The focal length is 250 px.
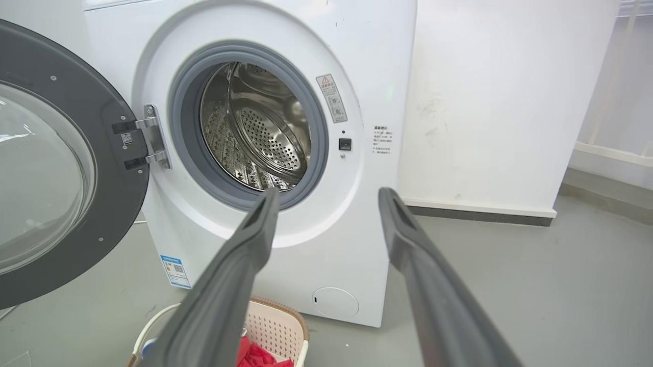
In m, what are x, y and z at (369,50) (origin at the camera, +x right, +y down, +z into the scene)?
(0.067, -0.189, 0.366)

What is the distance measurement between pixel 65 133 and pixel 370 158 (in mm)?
519

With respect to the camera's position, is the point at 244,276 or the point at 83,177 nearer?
the point at 244,276

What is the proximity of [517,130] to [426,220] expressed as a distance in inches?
18.53

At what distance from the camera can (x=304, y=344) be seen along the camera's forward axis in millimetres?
450

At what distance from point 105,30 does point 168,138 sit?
0.722 ft

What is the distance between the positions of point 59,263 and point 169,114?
1.130 feet

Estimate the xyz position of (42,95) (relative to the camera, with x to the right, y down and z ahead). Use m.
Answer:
(-0.448, -0.134, 0.379)

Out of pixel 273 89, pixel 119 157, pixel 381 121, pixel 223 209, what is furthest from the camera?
pixel 273 89

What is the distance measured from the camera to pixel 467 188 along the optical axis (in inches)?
39.62

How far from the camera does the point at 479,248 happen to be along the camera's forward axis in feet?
2.936

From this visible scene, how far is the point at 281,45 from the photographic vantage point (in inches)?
16.10

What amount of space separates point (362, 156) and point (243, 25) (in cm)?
29.2

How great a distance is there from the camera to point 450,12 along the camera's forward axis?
0.798 m

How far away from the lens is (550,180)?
926mm

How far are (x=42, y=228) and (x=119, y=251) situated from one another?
62.3 centimetres

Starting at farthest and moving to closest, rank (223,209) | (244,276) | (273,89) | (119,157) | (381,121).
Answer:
(273,89) → (223,209) → (119,157) → (381,121) → (244,276)

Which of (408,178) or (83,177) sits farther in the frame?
(408,178)

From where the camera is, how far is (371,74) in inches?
14.90

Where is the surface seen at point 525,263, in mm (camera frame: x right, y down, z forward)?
(676, 280, 819)

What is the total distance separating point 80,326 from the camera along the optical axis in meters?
0.649

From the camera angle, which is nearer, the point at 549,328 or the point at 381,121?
the point at 381,121

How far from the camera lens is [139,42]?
44.8 cm
